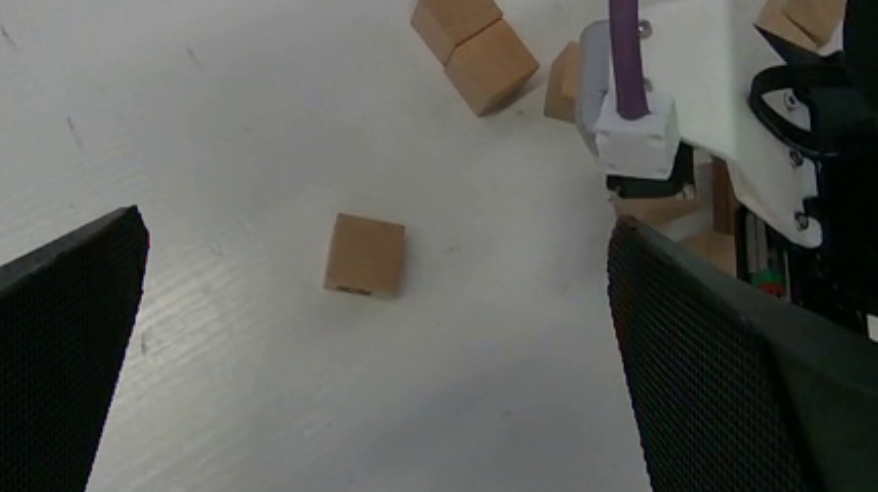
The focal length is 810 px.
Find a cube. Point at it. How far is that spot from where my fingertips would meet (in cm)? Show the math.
Where the fingertips would meet: pixel (371, 225), depth ~ 14.9 cm
Cube: pixel (368, 249), depth ~ 34.5 cm
Ahead = object depth - fingertip depth = 34.5 - 14.9 = 19.6 cm
Right of the fingertips ~ -0.9 cm
Down from the fingertips ~ 3.3 cm
Total distance = sqrt(ahead**2 + right**2 + down**2) = sqrt(19.6**2 + (-0.9)**2 + 3.3**2) = 19.9 cm
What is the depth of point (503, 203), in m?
0.388
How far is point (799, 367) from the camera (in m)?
0.079
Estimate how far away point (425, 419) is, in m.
0.354
